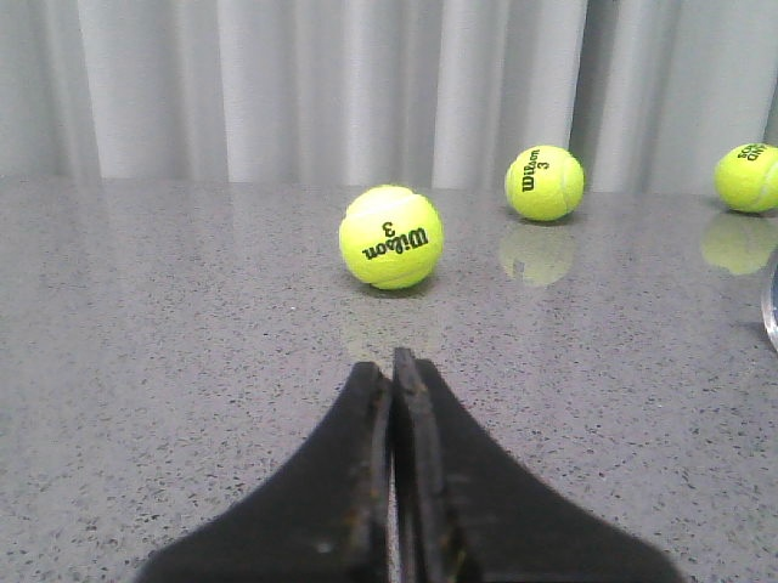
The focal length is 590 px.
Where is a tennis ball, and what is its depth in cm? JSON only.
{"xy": [390, 227], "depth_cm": 36.4}
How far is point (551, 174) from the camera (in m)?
0.513
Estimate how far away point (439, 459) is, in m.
0.080
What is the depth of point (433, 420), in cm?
9.2
